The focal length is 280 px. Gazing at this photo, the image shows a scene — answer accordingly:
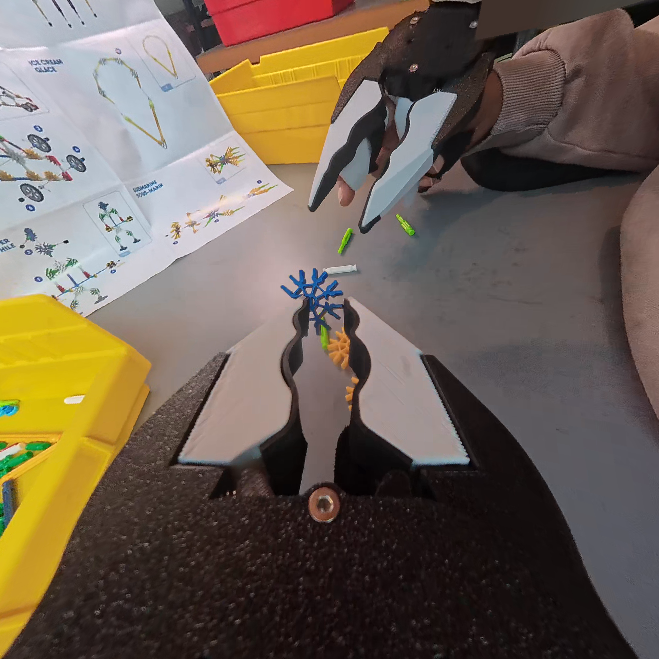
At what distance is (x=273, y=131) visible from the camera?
412 mm

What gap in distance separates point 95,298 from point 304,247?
0.861 feet

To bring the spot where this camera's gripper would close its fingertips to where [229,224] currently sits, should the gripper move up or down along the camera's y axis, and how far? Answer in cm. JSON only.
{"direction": "up", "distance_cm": 12.7}

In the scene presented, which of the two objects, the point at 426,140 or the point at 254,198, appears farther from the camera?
the point at 254,198

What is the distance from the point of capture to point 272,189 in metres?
0.406

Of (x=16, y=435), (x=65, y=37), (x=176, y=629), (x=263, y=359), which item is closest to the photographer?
(x=176, y=629)

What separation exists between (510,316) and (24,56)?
1.805 feet

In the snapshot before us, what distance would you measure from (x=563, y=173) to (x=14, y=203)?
1.823 ft

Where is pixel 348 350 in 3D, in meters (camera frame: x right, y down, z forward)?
(0.014, 0.016, 0.211)

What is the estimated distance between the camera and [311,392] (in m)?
0.202

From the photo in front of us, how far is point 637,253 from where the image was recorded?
181mm

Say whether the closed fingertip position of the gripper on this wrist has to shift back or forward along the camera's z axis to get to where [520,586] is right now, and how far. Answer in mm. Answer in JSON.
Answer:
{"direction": "back", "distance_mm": 110}

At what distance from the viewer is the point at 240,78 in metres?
0.521

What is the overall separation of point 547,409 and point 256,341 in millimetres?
172

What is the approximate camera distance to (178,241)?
37.0 cm

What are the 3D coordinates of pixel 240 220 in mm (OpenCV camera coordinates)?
(-121, -148, 377)

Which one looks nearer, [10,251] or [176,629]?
[176,629]

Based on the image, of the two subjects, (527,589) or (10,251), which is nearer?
(527,589)

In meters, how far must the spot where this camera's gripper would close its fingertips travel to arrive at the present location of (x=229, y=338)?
0.136

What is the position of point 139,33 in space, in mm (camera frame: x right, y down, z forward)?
(-243, -378, 353)

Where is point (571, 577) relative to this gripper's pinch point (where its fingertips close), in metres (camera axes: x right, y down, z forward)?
(0.041, 0.056, -0.106)

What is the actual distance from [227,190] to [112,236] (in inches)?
6.44

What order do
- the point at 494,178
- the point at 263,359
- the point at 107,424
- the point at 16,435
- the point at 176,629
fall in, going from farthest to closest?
the point at 494,178, the point at 16,435, the point at 107,424, the point at 263,359, the point at 176,629

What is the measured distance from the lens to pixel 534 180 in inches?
10.88

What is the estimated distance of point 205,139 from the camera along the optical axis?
404 millimetres

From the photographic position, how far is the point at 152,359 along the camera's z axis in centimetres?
25.7

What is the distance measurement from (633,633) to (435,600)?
14.7 cm
